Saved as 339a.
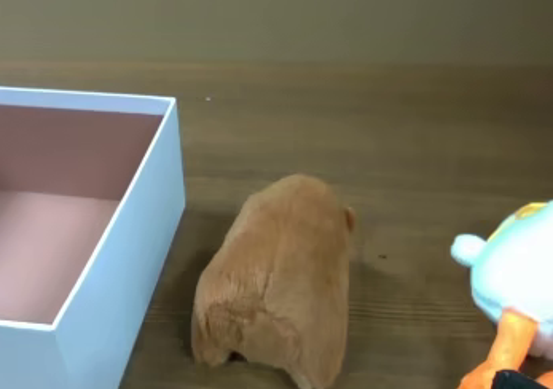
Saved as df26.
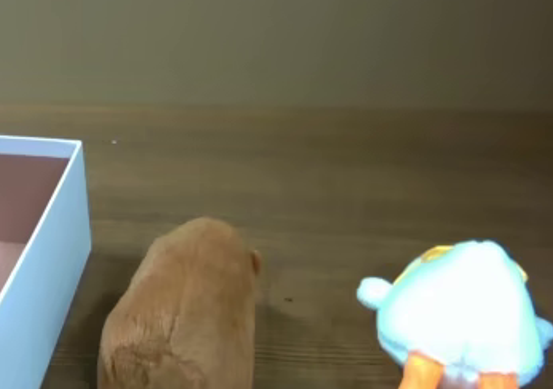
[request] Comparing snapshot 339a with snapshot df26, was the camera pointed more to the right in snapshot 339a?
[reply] no
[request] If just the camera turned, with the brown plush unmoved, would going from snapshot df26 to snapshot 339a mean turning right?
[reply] no
